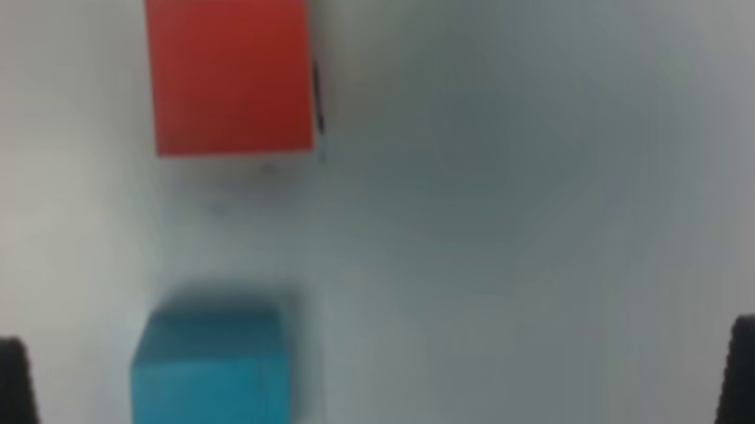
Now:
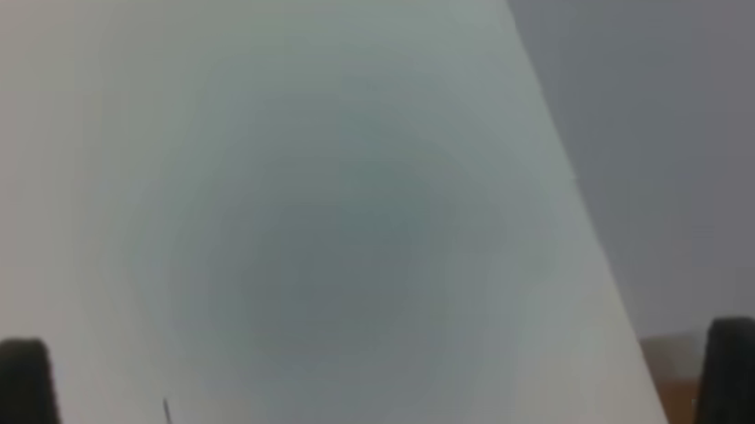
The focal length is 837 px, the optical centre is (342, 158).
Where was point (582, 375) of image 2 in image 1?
out of view
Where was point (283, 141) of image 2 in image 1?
out of view
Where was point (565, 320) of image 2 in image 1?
out of view
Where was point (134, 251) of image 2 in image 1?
out of view
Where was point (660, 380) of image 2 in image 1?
out of view
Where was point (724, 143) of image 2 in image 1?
out of view
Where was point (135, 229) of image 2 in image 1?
out of view
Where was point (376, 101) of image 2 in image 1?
out of view
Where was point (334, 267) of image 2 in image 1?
out of view
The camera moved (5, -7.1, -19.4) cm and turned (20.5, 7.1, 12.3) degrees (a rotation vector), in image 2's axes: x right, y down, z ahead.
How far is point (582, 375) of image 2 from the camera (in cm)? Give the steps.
Same point in image 1: out of view, so can't triangulate
Depth by eye ~ 49.4 cm
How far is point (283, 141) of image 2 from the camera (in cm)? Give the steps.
Same point in image 1: out of view, so can't triangulate
Depth by eye ~ 50.0 cm
